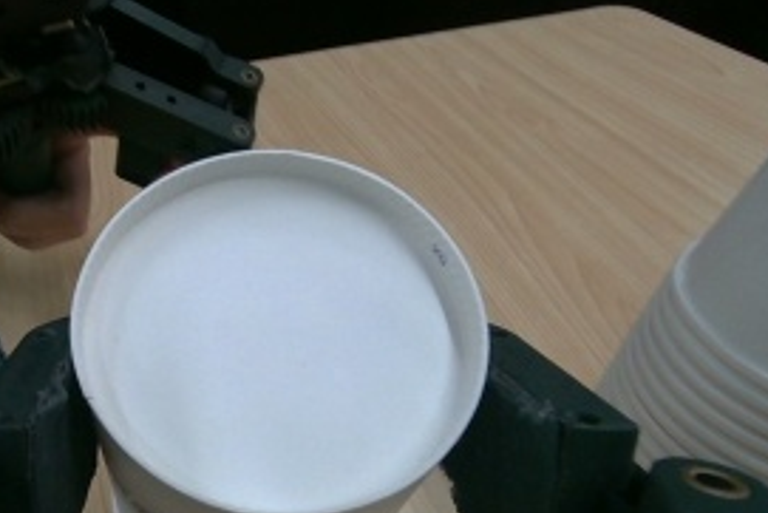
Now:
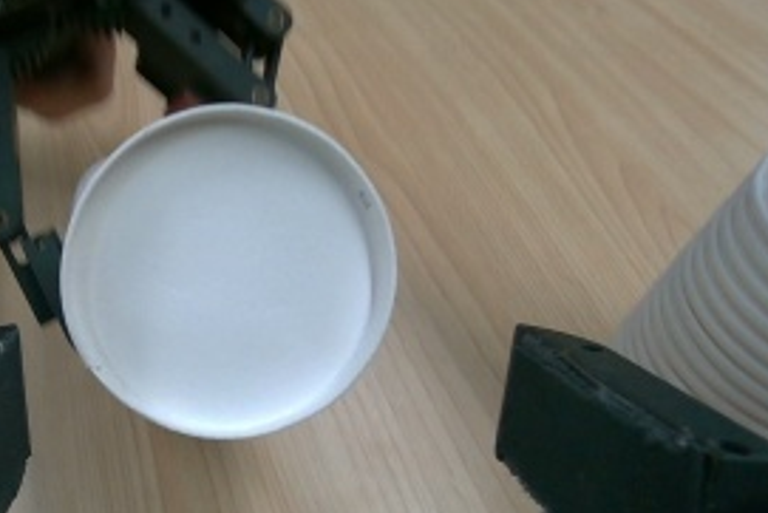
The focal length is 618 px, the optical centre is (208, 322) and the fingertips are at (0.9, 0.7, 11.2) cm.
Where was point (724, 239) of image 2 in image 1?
[655, 328]
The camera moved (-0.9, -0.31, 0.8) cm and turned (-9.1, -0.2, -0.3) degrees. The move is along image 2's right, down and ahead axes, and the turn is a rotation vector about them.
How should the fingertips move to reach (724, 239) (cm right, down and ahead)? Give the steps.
In image 1: (655, 328)
Lens distortion: small
Without the rotation = (655, 328) rotated by (9.1, 0.2, 0.3) degrees = (663, 231)
Parallax in x = 663 - 724 = -61 px
Pixels from centre = 663 - 208 = 455 px
Depth = (focal length * move right - pixels from centre * move ahead) / parallax = (618 * (-0.9) - 455 * 0.8) / (-61) = (-556.2 - 364) / (-61) = -920.2 / (-61) = 15.1 cm
Right of the camera = (x - centre x) * depth / focal length = (724 - 208) * 15.1 / 618 = 12.6 cm
Down from the camera = (y - centre y) * depth / focal length = (239 - 322) * 15.1 / 618 = -2.0 cm
Offset = (right, down, depth) - fingertips = (12.6, -2.0, 15.1) - (0.9, 0.7, 11.2) = (11.7, -2.7, 3.9) cm
Would the fingertips close on that exact spot? no
